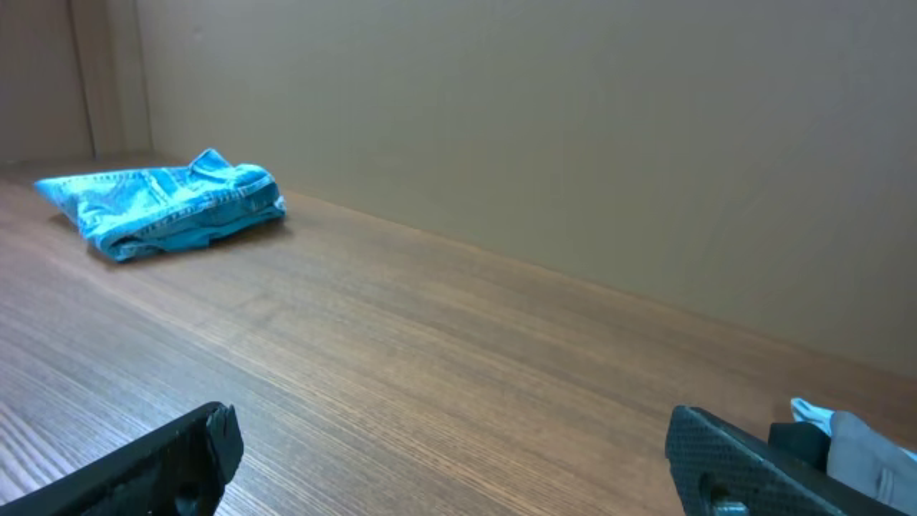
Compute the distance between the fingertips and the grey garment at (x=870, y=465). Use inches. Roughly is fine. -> About 14 inches
